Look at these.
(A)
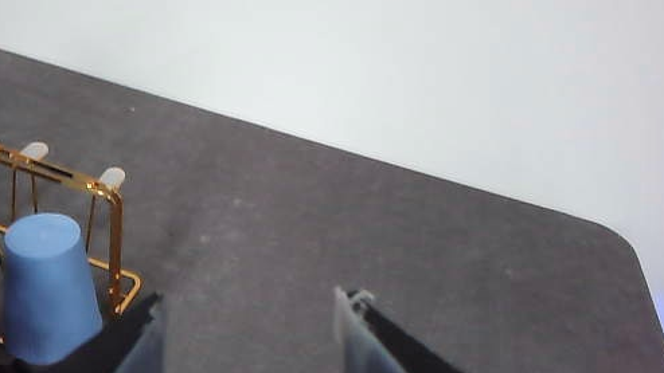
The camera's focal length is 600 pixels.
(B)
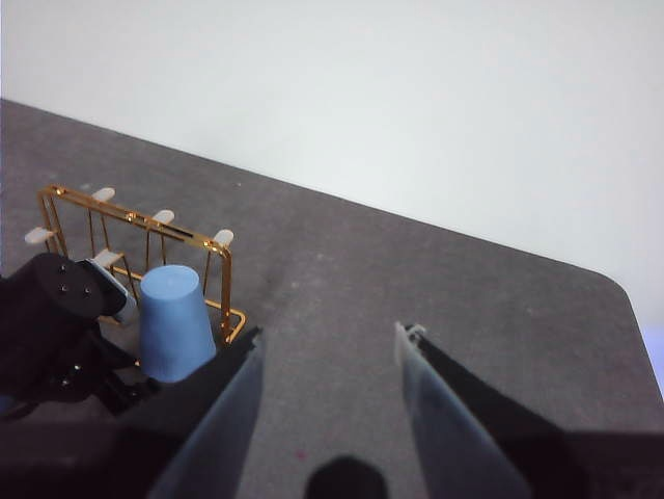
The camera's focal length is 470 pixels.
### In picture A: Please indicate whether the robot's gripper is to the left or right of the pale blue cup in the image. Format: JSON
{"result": "right"}

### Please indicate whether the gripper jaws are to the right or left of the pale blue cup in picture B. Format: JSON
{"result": "right"}

